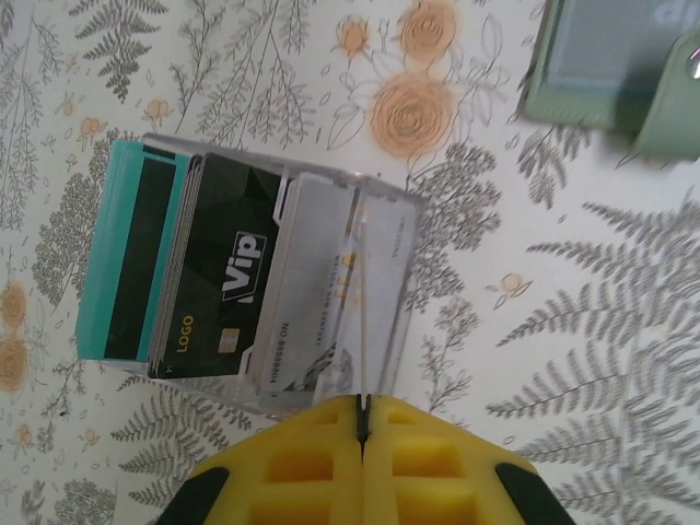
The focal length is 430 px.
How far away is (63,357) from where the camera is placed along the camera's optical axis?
0.937ft

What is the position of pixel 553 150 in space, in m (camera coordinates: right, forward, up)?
(0.085, 0.180, 0.048)

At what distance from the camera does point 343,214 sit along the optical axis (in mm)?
173

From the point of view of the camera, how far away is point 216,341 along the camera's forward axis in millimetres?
179

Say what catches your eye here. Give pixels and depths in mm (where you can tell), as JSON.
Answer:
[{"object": "credit card", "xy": [358, 307], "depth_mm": 182}, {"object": "clear stand", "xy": [385, 224]}, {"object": "teal group", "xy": [111, 264], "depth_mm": 173}]

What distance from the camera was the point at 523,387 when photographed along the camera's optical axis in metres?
0.181

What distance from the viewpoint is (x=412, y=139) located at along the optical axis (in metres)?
0.203

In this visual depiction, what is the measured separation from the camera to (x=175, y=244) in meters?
0.166

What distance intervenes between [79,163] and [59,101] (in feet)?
0.170

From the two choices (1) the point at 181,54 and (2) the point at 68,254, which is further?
(2) the point at 68,254

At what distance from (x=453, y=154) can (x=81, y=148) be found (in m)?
0.250

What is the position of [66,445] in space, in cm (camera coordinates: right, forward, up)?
(-19.2, 28.1, -12.2)

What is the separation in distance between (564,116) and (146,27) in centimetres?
25.6

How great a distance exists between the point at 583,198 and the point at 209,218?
15.3 centimetres

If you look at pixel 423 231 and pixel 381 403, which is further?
pixel 423 231

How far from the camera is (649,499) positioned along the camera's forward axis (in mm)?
163

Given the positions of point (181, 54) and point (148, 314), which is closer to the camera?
point (148, 314)

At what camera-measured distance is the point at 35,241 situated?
30.1 centimetres
